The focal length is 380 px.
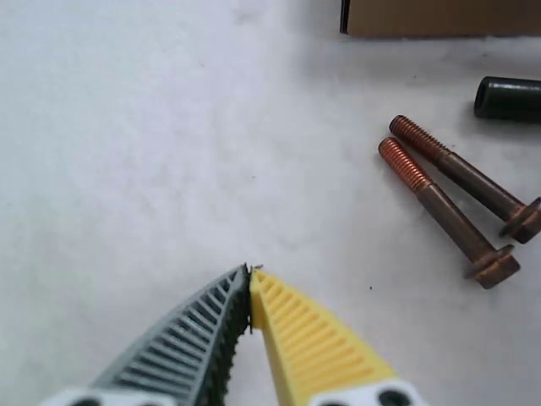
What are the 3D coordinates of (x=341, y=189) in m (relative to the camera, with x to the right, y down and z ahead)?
(0.032, -0.007, 0.172)

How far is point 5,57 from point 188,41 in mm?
118

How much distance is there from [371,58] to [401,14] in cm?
2.4

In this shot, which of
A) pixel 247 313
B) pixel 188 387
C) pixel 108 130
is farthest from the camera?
pixel 108 130

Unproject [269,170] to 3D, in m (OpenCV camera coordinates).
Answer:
(-0.001, -0.016, 0.180)

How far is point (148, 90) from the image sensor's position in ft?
0.684

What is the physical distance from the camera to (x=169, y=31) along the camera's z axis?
22.2 cm

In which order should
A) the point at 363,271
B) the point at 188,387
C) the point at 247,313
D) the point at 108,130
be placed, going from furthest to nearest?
the point at 108,130 → the point at 363,271 → the point at 247,313 → the point at 188,387

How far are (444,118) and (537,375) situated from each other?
11.1 cm

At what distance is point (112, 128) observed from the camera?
20.2cm

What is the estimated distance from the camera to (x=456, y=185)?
168 millimetres

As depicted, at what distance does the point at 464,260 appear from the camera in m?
0.155

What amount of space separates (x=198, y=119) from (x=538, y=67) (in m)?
0.167

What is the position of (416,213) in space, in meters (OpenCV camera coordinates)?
(0.062, 0.004, 0.164)

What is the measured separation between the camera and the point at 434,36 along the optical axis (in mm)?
196

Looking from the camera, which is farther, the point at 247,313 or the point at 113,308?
the point at 113,308

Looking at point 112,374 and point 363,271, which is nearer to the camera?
point 112,374

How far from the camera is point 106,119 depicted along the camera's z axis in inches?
8.08

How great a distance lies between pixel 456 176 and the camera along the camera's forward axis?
161mm

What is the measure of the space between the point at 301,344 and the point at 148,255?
0.101 meters

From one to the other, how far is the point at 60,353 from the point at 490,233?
18.9 centimetres

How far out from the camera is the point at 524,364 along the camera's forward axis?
0.456 feet

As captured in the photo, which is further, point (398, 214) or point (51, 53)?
point (51, 53)
